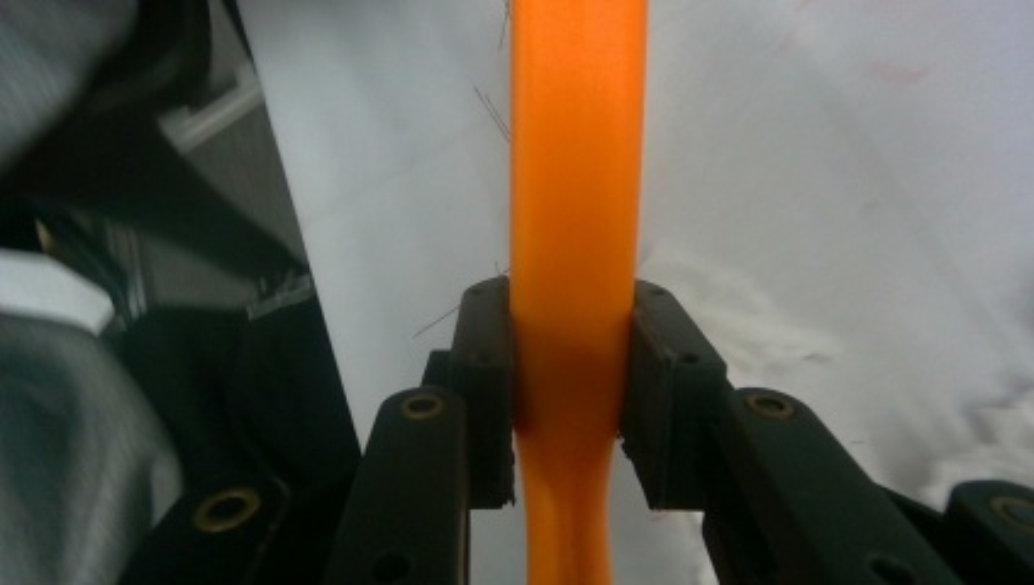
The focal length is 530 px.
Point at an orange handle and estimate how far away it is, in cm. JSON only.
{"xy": [579, 37], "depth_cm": 8.0}
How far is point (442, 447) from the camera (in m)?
0.063
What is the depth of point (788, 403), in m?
0.072
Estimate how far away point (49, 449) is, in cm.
25.3
